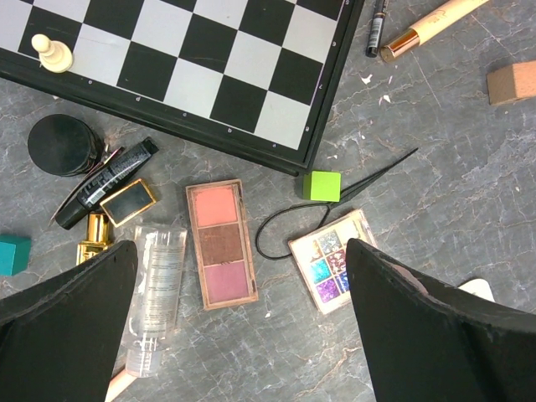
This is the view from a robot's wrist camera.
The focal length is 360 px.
Q1. How long would the multicolour palette near (x=215, y=198) be if I held it up to a ruler in m?
A1. 0.106

Q2. 0.02 m of clearance, enough for the multicolour palette near (x=215, y=198)?
A2. No

Q3. Give the 3D distance separating the green cube near (x=2, y=260) and the multicolour palette near (x=215, y=198). [m]
A3. 0.167

